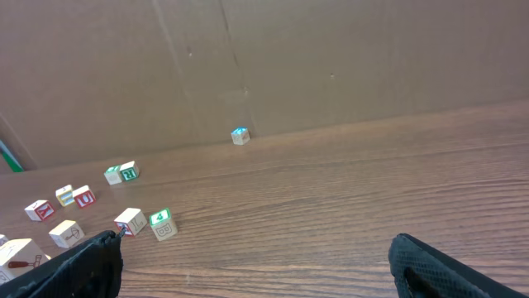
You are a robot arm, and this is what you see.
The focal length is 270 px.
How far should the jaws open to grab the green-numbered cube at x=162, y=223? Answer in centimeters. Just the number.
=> 3.0
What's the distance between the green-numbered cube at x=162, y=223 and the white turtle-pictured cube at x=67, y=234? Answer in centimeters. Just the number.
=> 17.5
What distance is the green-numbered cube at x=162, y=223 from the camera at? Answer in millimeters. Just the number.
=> 382
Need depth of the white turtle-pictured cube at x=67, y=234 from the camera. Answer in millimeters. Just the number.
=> 423
